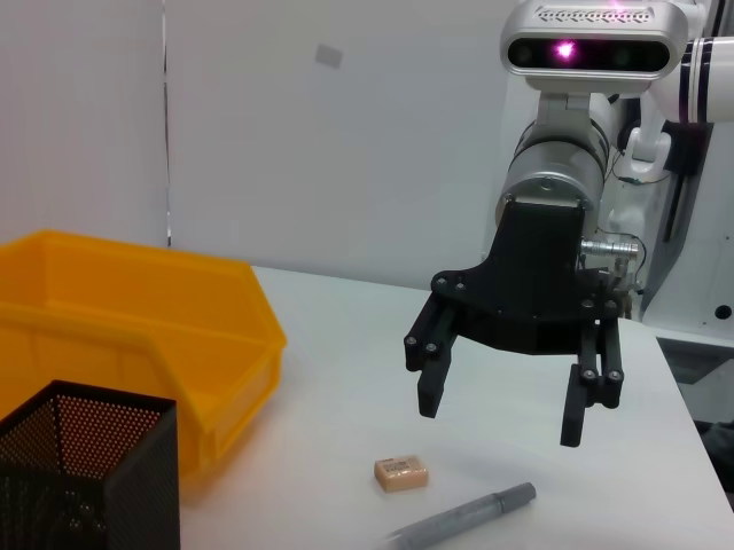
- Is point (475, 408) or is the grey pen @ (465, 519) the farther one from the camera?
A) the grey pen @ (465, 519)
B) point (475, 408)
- B
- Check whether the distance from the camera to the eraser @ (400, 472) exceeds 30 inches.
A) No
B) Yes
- A
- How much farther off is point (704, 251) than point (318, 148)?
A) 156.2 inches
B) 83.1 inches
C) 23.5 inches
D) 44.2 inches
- D
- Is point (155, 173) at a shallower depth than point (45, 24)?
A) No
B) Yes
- A
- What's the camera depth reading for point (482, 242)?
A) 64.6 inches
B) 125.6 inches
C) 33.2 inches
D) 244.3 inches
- C
